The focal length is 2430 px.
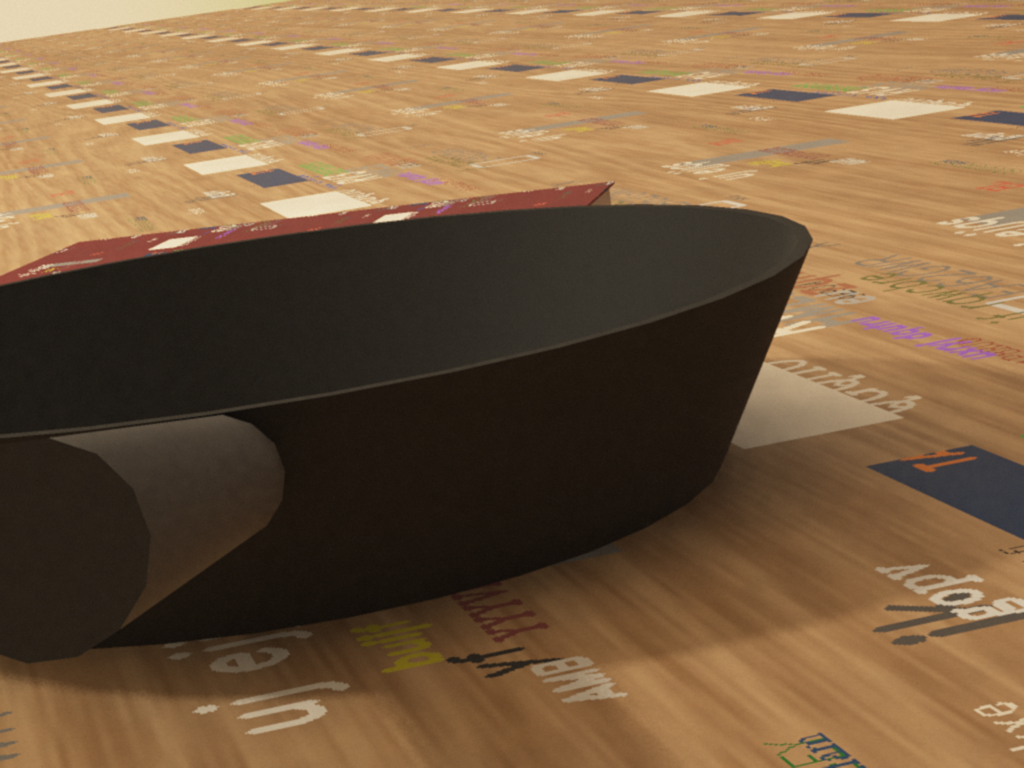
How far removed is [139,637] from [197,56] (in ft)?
8.468

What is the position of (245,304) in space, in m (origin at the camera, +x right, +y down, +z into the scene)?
(-0.069, -0.021, 0.627)

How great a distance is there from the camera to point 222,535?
1.012 feet

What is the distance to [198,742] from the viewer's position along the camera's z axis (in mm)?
378

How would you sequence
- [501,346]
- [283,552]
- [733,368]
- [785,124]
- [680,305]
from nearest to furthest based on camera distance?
1. [283,552]
2. [733,368]
3. [680,305]
4. [501,346]
5. [785,124]

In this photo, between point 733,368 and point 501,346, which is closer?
point 733,368

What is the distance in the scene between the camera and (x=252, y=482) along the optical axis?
0.349 m

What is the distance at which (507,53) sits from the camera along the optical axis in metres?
2.114

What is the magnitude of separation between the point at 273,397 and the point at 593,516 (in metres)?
0.185

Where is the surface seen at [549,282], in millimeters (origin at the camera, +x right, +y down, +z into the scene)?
(9, -25, 605)

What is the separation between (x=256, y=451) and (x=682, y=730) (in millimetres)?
78

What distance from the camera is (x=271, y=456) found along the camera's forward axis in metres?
0.393

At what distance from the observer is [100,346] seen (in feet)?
2.016

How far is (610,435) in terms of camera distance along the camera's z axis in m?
0.441

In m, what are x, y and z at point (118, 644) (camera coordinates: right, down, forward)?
(-0.071, 0.047, 0.436)

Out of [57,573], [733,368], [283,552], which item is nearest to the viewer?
[57,573]

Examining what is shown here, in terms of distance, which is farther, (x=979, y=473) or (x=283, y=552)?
(x=979, y=473)

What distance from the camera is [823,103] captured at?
126.7cm

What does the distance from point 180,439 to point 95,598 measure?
68mm

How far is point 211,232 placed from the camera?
36.59 inches

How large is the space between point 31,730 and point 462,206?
52.3cm

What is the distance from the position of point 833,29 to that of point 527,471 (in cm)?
145.2
